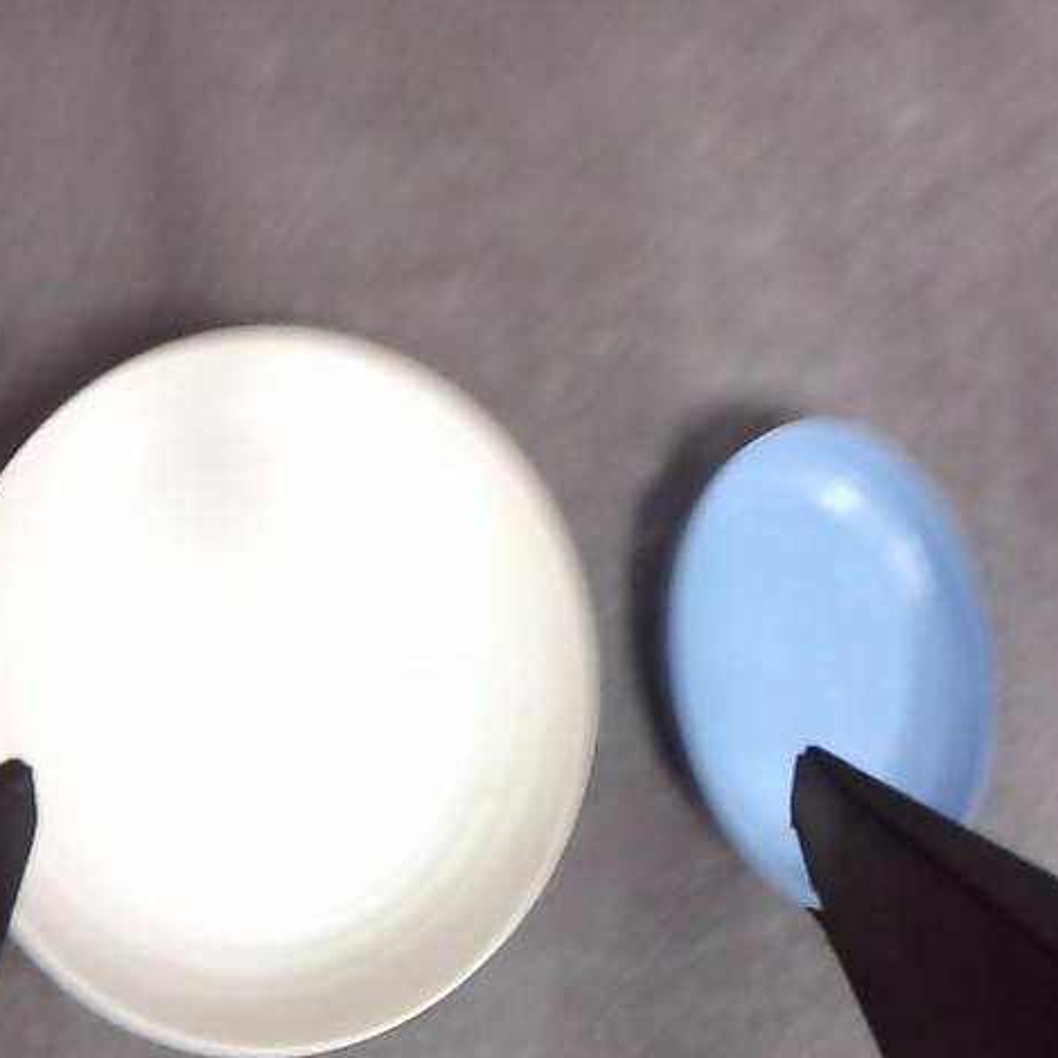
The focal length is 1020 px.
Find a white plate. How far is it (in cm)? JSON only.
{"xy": [267, 682], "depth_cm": 31.3}
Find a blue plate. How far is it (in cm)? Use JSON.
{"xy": [835, 626], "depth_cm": 44.8}
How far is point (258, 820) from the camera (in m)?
0.306
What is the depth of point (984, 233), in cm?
58.2
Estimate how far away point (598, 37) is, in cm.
43.5
